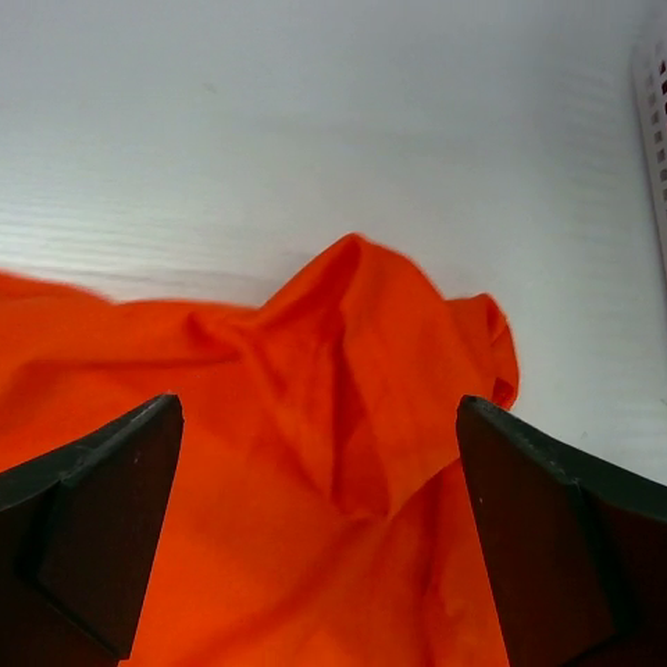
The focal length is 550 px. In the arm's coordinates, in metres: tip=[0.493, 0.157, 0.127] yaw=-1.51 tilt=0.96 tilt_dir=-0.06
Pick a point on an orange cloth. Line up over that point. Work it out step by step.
Orange cloth: pixel (318, 541)
Spot straight below the gripper: (282, 398)
Gap right in the image ≈ 0.018 m
Gap up in the image ≈ -0.069 m
Image right, in the arm's axes = (cos(yaw), sin(yaw)) = (cos(-1.51), sin(-1.51)) = (0.061, -0.998)
Image up, in the arm's axes = (-sin(yaw), cos(yaw)) = (0.998, 0.061)
Move = gap right · image right + gap up · image up = 0.018 · (0.061, -0.998) + (-0.069) · (0.998, 0.061) = (-0.068, -0.022) m
New position = tip + move = (0.493, 0.157) + (-0.068, -0.022) = (0.425, 0.135) m
Distance to move = √((-0.068)² + (-0.022)²) = 0.071 m
Lined up to begin with (within 0.02 m)? 0.071 ≥ 0.02, so no
